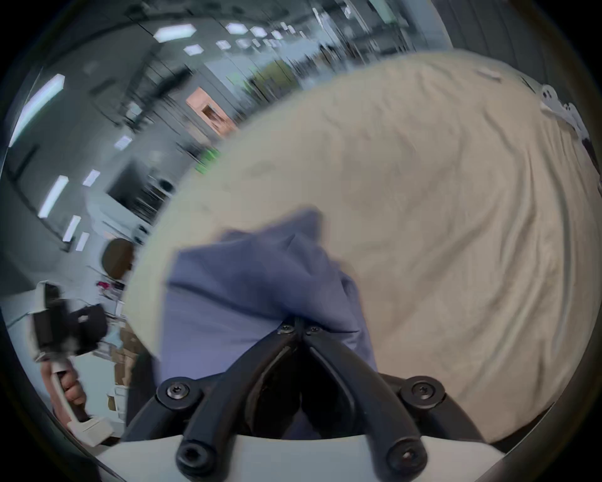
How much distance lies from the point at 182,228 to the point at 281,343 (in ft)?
1.574

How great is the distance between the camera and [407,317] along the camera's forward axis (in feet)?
0.302

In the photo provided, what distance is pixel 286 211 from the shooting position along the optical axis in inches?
8.18

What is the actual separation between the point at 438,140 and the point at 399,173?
75 mm

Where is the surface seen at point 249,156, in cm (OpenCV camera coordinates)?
(-13.1, -21.2, 40.3)

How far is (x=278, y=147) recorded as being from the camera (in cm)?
33.1

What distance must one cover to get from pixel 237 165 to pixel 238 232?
10.29 inches

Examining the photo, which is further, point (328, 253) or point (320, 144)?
point (320, 144)

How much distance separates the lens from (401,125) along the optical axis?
0.592 ft

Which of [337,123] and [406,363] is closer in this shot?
[406,363]

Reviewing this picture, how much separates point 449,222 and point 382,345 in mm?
101

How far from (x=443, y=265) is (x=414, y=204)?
57 mm

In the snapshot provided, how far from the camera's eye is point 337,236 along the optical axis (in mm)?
152

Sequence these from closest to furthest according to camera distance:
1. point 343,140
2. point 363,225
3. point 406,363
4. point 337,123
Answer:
point 406,363 < point 363,225 < point 343,140 < point 337,123

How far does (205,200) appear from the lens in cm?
41.2

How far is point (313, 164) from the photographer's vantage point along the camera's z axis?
0.230 metres

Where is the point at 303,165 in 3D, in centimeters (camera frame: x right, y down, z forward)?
(0.3, -10.9, 24.2)

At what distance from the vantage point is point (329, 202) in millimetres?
179

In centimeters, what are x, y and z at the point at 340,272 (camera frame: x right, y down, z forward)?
(3.0, 2.4, 13.2)

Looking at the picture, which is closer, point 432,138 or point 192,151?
point 432,138

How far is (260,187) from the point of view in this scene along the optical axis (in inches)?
10.87

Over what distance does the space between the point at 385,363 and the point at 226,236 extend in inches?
9.91

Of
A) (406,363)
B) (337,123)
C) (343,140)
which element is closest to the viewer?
(406,363)
